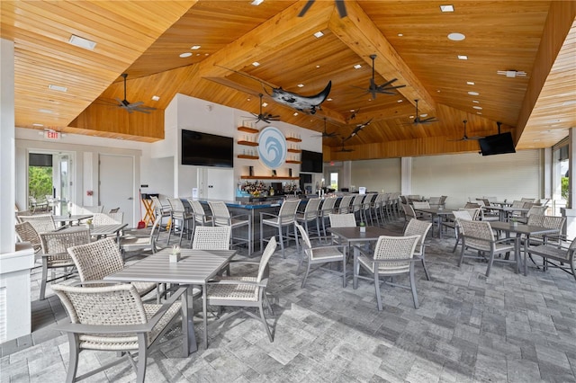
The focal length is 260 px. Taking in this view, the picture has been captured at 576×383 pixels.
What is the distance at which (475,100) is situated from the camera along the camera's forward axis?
6.94 m

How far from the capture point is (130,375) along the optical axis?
6.20 ft

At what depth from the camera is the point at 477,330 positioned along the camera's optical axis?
8.18ft

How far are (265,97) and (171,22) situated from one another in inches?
235

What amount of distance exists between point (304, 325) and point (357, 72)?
5978mm

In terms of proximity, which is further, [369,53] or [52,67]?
[369,53]

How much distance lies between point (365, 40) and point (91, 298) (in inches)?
173

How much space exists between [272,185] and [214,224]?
485 cm

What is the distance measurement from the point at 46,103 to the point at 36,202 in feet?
14.4

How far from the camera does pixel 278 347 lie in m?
2.21

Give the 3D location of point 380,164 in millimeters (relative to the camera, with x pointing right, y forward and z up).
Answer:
(4898, 14070, 1458)

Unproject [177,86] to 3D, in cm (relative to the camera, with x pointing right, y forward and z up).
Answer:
(-289, 695, 275)

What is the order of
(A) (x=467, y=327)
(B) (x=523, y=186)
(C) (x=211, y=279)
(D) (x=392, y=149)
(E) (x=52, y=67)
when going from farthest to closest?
(D) (x=392, y=149)
(B) (x=523, y=186)
(E) (x=52, y=67)
(A) (x=467, y=327)
(C) (x=211, y=279)

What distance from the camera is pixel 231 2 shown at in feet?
11.3

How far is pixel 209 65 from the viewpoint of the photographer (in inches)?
225

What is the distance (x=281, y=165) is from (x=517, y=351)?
28.7 ft

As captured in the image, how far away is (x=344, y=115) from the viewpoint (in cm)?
1114

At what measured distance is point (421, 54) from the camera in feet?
15.6

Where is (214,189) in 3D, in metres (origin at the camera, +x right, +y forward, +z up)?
(-2.43, 8.77, 0.07)

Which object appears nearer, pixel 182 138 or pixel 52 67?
pixel 52 67

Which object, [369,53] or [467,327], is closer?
[467,327]

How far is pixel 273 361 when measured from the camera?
6.70 ft

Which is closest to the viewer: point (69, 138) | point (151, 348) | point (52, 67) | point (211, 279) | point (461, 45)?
point (151, 348)
